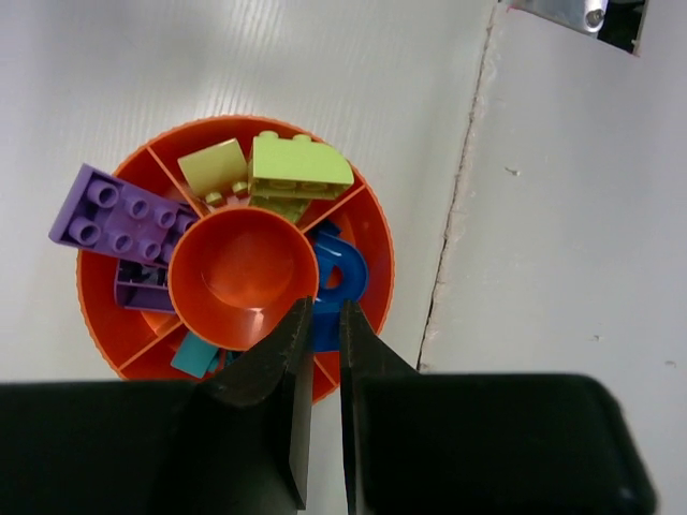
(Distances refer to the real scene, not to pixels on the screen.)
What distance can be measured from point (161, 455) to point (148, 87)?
291 millimetres

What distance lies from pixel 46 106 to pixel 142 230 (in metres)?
0.15

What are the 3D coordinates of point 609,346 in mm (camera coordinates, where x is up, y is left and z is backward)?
(-75, -222, -353)

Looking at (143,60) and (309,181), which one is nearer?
(309,181)

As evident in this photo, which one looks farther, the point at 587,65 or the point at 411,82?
the point at 587,65

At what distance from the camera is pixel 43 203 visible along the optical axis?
0.860 ft

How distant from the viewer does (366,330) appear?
0.360ft

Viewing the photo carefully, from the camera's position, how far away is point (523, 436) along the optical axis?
0.103ft

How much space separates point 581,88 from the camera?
334 mm

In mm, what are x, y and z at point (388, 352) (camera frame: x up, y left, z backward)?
(-21, -9, -94)

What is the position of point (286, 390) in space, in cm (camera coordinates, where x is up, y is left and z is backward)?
(-2.4, 1.1, -7.8)

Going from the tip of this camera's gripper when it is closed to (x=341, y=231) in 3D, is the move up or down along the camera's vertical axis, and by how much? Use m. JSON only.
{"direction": "up", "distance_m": 0.035}

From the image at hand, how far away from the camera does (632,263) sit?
0.35 m

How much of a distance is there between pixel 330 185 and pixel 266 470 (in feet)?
0.56

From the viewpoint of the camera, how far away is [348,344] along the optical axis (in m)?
0.10

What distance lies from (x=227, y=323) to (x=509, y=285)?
22.0cm

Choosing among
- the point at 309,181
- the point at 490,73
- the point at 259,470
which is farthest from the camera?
the point at 490,73

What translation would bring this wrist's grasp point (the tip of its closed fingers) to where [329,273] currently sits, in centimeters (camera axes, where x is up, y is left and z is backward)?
(0.9, 0.4, -10.6)

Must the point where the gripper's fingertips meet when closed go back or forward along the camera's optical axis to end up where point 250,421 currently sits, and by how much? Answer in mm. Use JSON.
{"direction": "back", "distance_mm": 99}

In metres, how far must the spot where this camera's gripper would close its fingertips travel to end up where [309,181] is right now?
0.07

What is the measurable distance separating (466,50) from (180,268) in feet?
0.87

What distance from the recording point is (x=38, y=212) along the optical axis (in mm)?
262

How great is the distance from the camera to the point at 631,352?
0.36m

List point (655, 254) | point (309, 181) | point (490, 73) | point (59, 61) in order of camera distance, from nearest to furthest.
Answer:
point (309, 181), point (59, 61), point (490, 73), point (655, 254)

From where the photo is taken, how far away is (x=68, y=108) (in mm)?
262

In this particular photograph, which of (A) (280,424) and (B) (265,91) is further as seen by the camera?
(B) (265,91)

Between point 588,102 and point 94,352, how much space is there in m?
0.41
